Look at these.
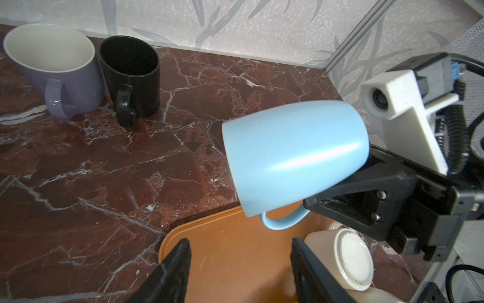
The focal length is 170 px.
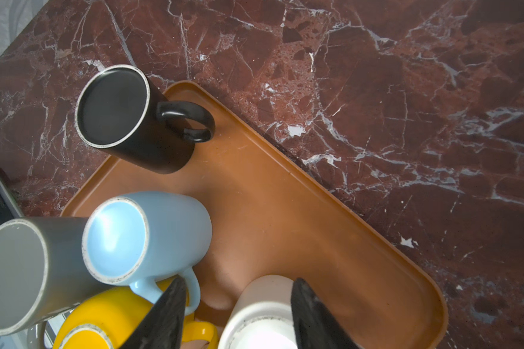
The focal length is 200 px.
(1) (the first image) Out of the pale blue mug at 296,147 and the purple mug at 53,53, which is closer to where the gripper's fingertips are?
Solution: the pale blue mug
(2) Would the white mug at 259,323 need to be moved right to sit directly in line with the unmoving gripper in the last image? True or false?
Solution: false
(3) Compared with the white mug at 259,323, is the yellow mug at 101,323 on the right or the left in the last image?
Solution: left
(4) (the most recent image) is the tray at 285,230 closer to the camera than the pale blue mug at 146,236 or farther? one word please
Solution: farther
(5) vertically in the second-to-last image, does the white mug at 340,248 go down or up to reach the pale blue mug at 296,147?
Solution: up
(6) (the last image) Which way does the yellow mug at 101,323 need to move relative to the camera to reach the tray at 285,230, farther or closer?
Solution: farther
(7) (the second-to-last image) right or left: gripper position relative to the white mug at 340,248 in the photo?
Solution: left
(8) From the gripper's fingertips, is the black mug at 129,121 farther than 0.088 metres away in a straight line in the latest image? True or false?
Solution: true
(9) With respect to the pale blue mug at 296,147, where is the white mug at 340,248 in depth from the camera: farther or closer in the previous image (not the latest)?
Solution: farther
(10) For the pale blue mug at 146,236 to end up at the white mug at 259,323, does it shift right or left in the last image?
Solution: right
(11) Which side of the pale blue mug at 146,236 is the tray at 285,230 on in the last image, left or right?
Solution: right
